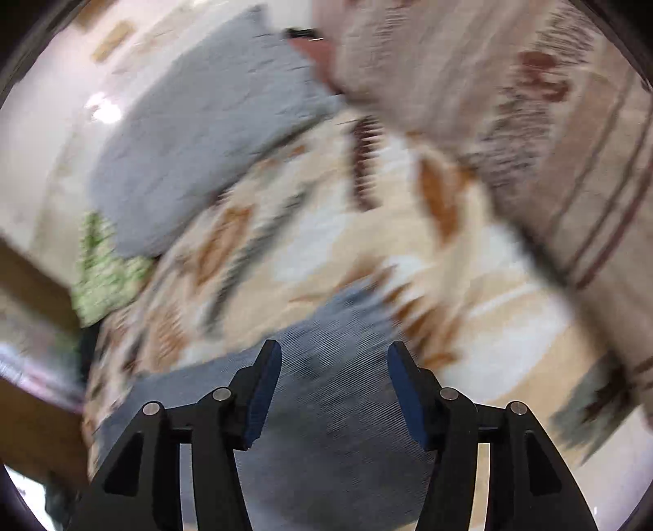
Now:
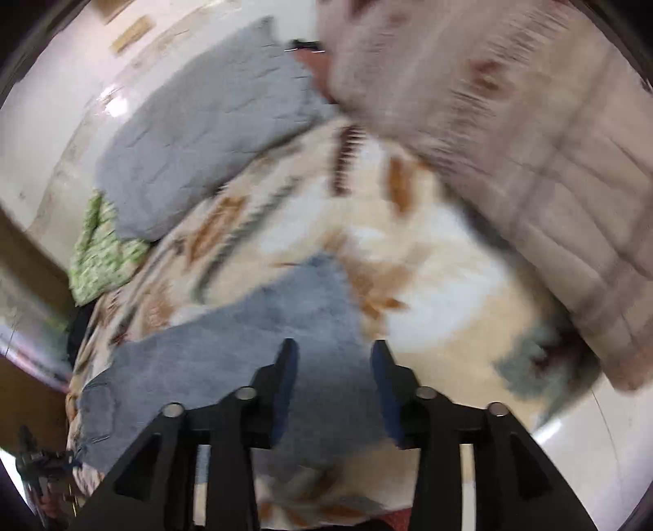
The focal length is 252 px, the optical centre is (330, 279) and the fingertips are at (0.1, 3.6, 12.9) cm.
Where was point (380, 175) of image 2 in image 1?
[411, 182]
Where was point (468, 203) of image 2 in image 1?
[522, 224]
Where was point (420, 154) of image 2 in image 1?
[458, 157]
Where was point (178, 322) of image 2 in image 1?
[193, 359]
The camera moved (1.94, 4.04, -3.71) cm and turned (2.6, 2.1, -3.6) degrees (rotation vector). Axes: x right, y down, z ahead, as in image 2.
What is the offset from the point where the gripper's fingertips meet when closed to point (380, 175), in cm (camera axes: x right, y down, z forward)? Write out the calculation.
Match in image 1: (411, 182)
Lens distortion: small
Without the rotation = (411, 182) rotated by (-2.6, -2.1, 3.6) degrees = (405, 201)
Disparity in y = 201 - 175 = 26 px
Pixels from centre = 201 - 279 = -78 px
Depth = (focal length * move down - pixels from centre * move ahead) / disparity = (252 * 4.04 - (-78) * (-3.71)) / 26 = (1018.08 - 289.38) / 26 = 728.7 / 26 = 28.0 cm
Right of the camera: about 6.0 cm
Down from the camera: about -12.6 cm
Offset = (right, down, depth) - fingertips = (6.0, -12.6, 28.0) - (0.1, 3.6, 12.9) = (5.9, -16.2, 15.1) cm
Is that point where the fingertips would close? no
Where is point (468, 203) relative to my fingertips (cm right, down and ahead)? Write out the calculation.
Match in image 1: (522, 224)
Lens distortion: noticeable, but triangulation still works here
Without the rotation = (522, 224) rotated by (-2.6, -2.1, 3.6) degrees = (509, 249)
Disparity in y = 249 - 203 = 46 px
Pixels from centre = 249 - 279 = -30 px
Depth = (focal length * move down - pixels from centre * move ahead) / disparity = (252 * 4.04 - (-30) * (-3.71)) / 46 = (1018.08 - 111.3) / 46 = 906.78 / 46 = 19.7 cm
Right of the camera: about 12.5 cm
Down from the camera: about -7.0 cm
Offset = (right, down, depth) - fingertips = (12.5, -7.0, 19.7) - (0.1, 3.6, 12.9) = (12.4, -10.6, 6.8) cm
Is that point where the fingertips would close? no
